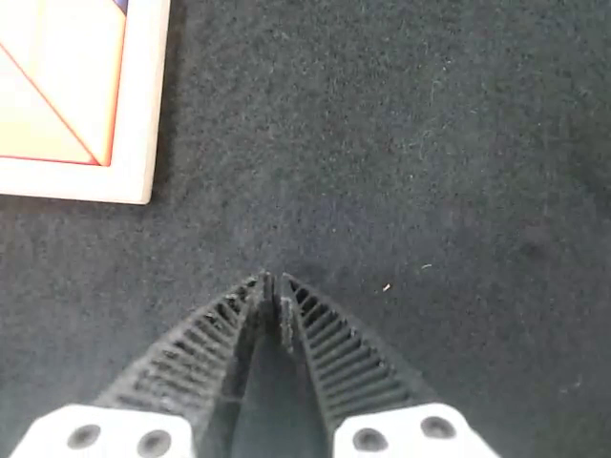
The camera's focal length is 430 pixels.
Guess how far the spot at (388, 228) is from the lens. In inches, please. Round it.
I'd say 6 inches.

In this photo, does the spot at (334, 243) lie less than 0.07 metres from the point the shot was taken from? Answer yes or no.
No.

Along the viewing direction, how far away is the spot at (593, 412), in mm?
I'd say 135 millimetres.

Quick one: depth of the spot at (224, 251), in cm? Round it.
Estimated at 14 centimetres.

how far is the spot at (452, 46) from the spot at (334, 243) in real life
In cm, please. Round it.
Estimated: 8 centimetres.

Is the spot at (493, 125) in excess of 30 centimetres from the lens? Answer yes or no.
No.

